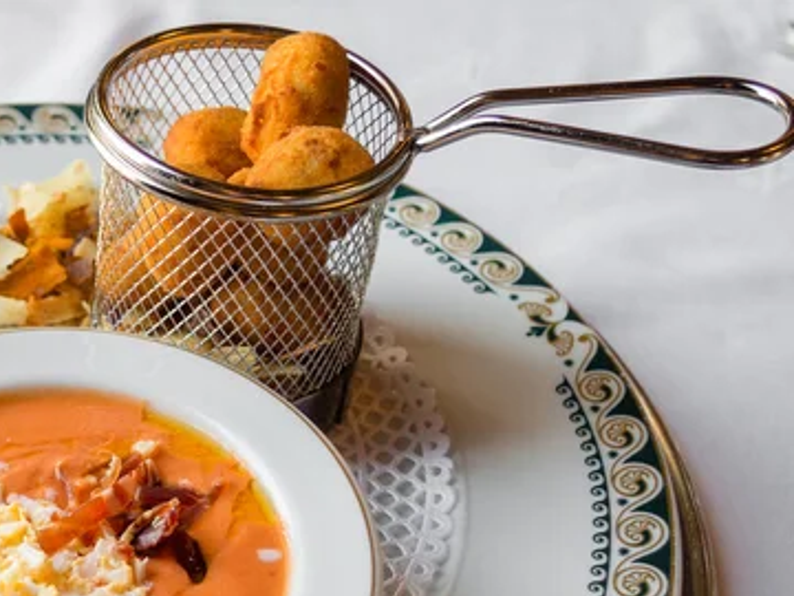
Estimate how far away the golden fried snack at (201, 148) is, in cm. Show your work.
Endpoints: (164, 159), (250, 160)
True span ~ 2.3 cm
Span in pixels = sqrt((250 - 164)**2 + (160 - 159)**2) = 86 px
Focal length ~ 2050 px
Depth = focal length * true span / span in pixels = 2050 * 2.3 / 86 = 54.8 cm
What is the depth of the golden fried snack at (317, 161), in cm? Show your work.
Endpoints: (243, 174), (374, 160)
True span ~ 3.4 cm
Span in pixels = sqrt((374 - 243)**2 + (174 - 160)**2) = 132 px
Depth = focal length * true span / span in pixels = 2050 * 3.4 / 132 = 52.8 cm
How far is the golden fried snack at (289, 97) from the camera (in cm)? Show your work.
Endpoints: (332, 38), (253, 162)
True span ~ 4.0 cm
Span in pixels = sqrt((332 - 253)**2 + (162 - 38)**2) = 147 px
Depth = focal length * true span / span in pixels = 2050 * 4.0 / 147 = 55.8 cm
